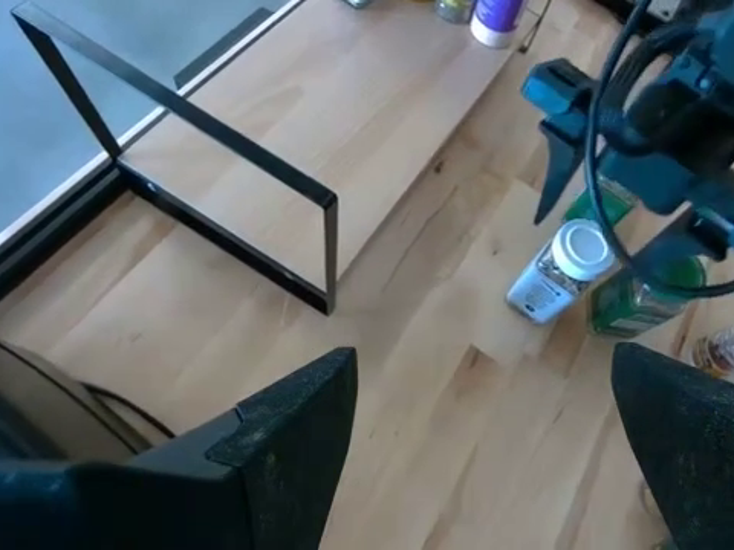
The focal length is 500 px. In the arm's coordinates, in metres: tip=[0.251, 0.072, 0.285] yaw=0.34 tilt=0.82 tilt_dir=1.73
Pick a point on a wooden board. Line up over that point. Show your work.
Wooden board: pixel (350, 90)
Going straight down, the gripper lands at: (373, 476)
Gap right in the picture ≈ -0.043 m
Gap up in the picture ≈ 0.322 m
Picture right, in the arm's axes = (cos(yaw), sin(yaw)) = (cos(0.34), sin(0.34)) = (0.943, 0.333)
Picture up, in the arm's axes = (-sin(yaw), cos(yaw)) = (-0.333, 0.943)
Move = gap right × picture right + gap up × picture up = -0.043 × (0.943, 0.333) + 0.322 × (-0.333, 0.943) = (-0.148, 0.289) m
Goal = tip + move = (0.251, 0.072) + (-0.148, 0.289) = (0.103, 0.361) m
Length of the move = √((-0.148)² + 0.289²) = 0.325 m
Lined up to begin with (within 0.02 m)? 0.325 ≥ 0.02, so no
